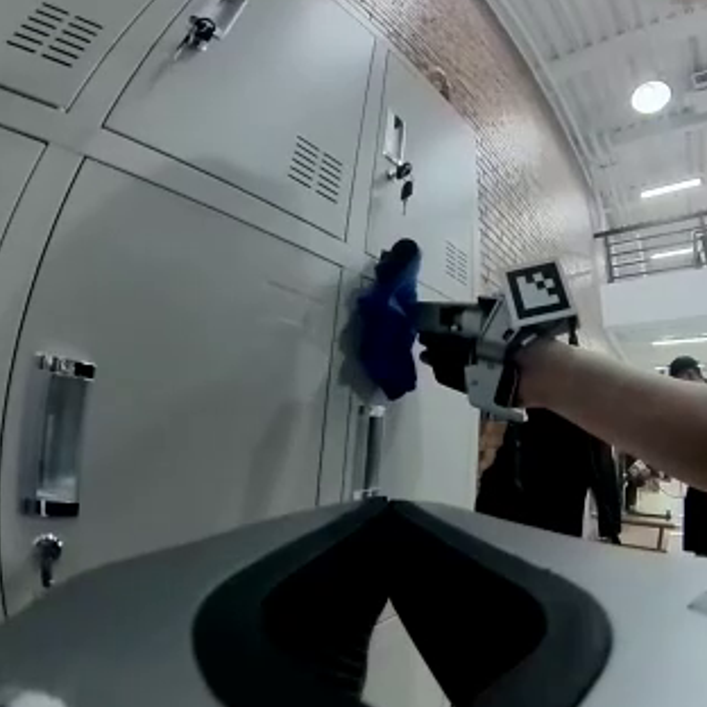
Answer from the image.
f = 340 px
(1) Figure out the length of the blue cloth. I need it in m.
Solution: 0.167
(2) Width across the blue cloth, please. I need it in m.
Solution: 0.063
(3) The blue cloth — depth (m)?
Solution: 0.369
